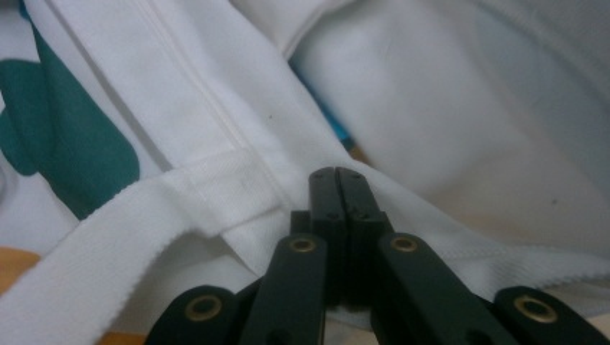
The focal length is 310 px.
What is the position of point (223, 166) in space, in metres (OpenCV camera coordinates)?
(-0.035, -0.003, 0.136)

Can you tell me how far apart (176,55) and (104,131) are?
0.066 metres

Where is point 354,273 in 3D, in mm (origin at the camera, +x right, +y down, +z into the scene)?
(13, 26, 79)

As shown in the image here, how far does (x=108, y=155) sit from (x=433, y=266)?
185mm

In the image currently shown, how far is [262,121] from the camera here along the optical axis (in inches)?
5.85

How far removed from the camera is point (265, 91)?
0.492 ft

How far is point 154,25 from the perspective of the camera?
0.539ft

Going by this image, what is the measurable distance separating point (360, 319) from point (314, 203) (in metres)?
0.032

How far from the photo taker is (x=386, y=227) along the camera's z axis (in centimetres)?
7.9

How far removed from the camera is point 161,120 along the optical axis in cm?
15.3

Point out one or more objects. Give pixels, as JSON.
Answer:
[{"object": "bag", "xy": [432, 108]}]

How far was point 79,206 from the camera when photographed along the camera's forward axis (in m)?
0.191

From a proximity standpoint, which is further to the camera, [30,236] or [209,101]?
[30,236]

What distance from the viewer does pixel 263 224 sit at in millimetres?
127

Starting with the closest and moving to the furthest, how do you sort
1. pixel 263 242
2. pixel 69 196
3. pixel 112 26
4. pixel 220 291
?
pixel 220 291 < pixel 263 242 < pixel 112 26 < pixel 69 196

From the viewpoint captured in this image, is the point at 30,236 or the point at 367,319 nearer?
the point at 367,319

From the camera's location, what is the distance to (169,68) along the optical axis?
16.1cm

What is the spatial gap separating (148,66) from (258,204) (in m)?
0.098
